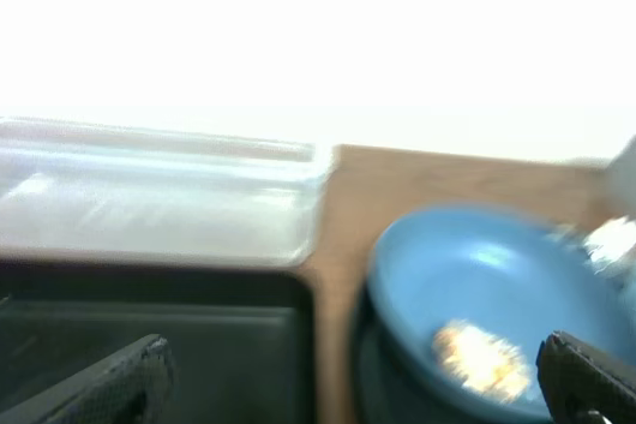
Q: Which horizontal and vertical shift centers the end effector on the round black tray at column 397, row 407?
[a] left 3 centimetres, then down 15 centimetres [b] right 3 centimetres, then down 15 centimetres [c] left 3 centimetres, then up 15 centimetres [d] right 3 centimetres, then up 15 centimetres
A: b
Q: In a straight line, how far is the large dark blue bowl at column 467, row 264 from the fingertips?
[a] 29 centimetres [b] 8 centimetres [c] 15 centimetres
A: a
Q: How far sideways must you move the gripper to be aligned with the shallow black rectangular tray at column 59, row 312?
[a] right 21 centimetres [b] left 21 centimetres
A: b
Q: How much reach is still needed along the approach axis to get level with the shallow black rectangular tray at column 59, row 312?
[a] 14 centimetres [b] 8 centimetres
A: a
